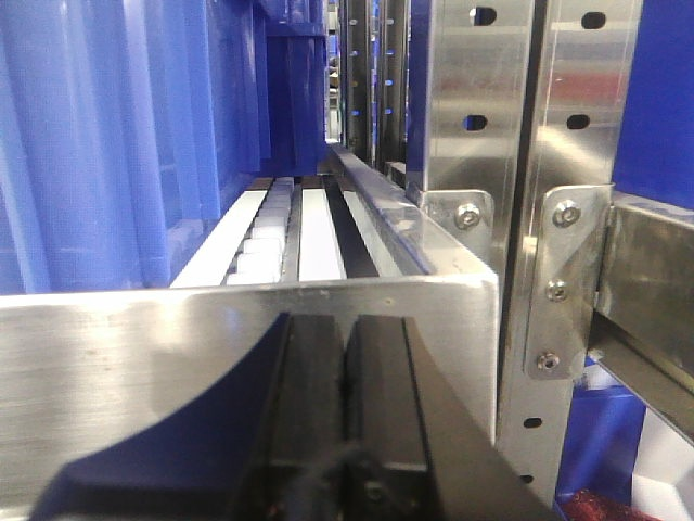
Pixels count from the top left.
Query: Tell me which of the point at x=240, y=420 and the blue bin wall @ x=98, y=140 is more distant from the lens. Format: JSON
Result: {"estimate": "blue bin wall @ x=98, y=140"}
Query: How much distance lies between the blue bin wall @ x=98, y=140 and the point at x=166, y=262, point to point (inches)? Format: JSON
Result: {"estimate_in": 1.9}
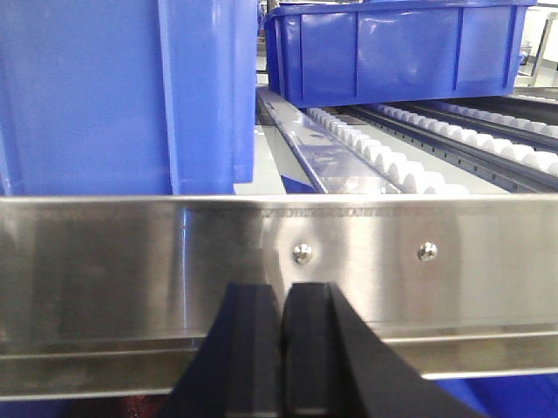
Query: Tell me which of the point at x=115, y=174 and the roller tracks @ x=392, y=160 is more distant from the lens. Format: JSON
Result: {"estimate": "roller tracks @ x=392, y=160"}
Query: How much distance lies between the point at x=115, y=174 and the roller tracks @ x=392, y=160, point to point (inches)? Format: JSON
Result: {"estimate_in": 8.3}
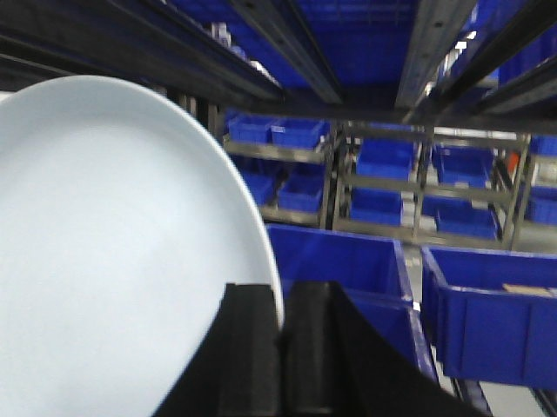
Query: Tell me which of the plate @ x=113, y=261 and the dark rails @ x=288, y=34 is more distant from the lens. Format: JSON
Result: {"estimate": "dark rails"}
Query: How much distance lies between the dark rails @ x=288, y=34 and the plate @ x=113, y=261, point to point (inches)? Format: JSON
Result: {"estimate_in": 14.3}
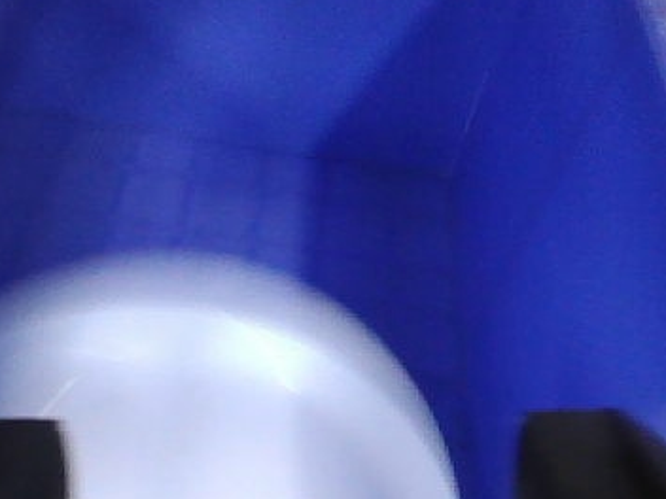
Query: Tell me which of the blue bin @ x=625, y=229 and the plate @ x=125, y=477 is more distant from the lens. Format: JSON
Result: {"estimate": "plate"}
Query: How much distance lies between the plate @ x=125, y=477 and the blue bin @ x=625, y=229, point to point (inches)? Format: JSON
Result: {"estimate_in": 6.9}
